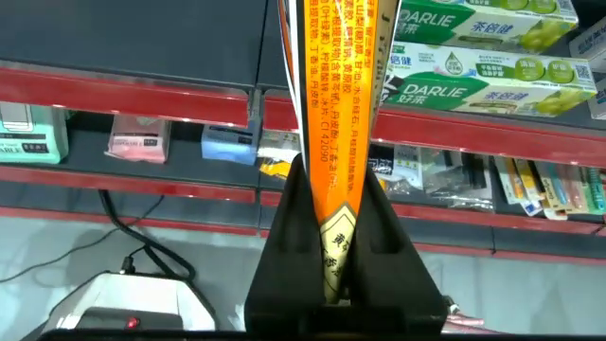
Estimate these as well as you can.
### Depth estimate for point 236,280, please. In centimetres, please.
~114.4 cm.

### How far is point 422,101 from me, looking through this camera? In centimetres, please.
~30.0 cm.

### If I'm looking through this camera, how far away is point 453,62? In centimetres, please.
~27.8 cm.

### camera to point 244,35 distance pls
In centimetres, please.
~32.5 cm.

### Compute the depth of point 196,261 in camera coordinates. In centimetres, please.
~115.0 cm.

